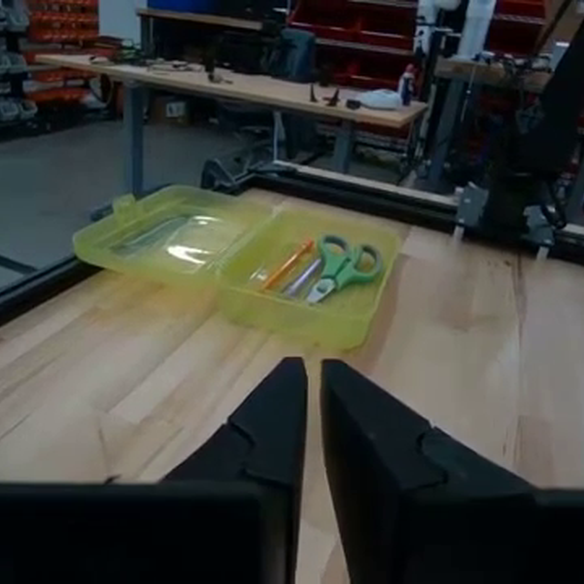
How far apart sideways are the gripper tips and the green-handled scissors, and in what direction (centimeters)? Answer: Measured sideways from the fingers, the position of the green-handled scissors is 5.9 cm to the right.
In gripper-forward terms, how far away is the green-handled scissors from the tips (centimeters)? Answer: The forward distance from the fingertips along the tool axis to the green-handled scissors is 41.4 cm.
